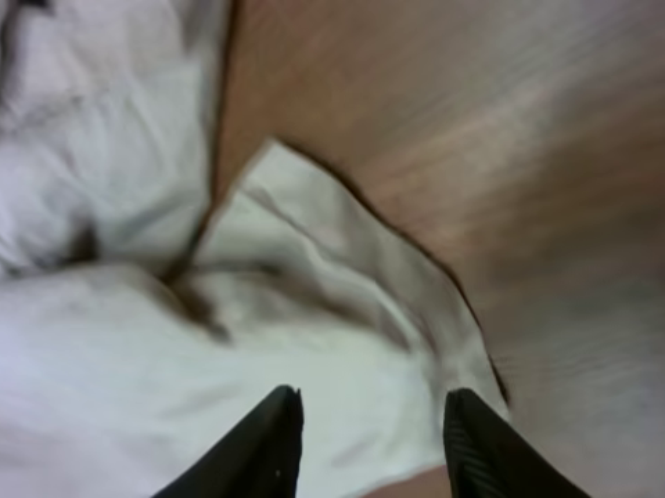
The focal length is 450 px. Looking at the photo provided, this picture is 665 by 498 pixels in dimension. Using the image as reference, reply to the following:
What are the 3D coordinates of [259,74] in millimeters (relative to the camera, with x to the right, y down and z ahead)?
(-32, -78, 204)

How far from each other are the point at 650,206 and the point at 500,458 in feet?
0.416

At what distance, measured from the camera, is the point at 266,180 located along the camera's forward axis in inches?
8.42

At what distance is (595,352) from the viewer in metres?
0.166

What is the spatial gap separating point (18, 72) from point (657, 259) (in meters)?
0.307

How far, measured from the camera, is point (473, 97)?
162mm

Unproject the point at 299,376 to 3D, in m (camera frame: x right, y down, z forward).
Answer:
(-0.015, 0.061, 0.218)

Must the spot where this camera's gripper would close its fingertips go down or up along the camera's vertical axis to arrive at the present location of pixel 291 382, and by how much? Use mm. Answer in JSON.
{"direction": "down", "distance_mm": 30}

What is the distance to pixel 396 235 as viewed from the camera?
19.3 centimetres

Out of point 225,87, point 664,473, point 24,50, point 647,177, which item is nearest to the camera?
point 647,177

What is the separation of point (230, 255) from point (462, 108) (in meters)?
0.131

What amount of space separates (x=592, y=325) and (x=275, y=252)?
0.140m

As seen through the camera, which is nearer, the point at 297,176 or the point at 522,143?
the point at 522,143

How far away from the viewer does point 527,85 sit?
15.2 cm

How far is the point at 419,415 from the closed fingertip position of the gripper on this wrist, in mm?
120

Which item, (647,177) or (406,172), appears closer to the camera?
(647,177)

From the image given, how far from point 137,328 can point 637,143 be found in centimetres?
23.2

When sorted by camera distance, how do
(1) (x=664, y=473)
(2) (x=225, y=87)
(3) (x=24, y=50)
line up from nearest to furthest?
1. (1) (x=664, y=473)
2. (2) (x=225, y=87)
3. (3) (x=24, y=50)

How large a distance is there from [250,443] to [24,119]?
0.840ft

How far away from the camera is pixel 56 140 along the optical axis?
241mm

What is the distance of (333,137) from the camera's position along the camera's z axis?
0.195 metres

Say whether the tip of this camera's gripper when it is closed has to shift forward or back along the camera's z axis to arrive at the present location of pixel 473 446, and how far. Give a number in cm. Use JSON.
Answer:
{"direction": "back", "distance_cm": 2.4}

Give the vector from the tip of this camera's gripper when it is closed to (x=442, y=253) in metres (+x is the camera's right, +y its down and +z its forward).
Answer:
(0.038, -0.032, 0.091)

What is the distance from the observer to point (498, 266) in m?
0.175

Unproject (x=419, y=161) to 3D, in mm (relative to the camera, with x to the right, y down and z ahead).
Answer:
(35, -36, 179)

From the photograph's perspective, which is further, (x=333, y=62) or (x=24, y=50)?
(x=24, y=50)

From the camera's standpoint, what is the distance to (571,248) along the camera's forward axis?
160 mm
